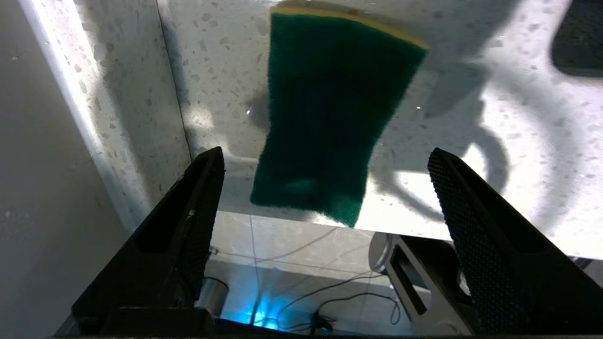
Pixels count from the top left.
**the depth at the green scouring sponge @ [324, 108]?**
128 mm

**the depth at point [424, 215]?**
176 mm

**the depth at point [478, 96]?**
139 mm

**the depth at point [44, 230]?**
108 mm

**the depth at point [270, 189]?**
157 mm

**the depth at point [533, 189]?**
158 mm

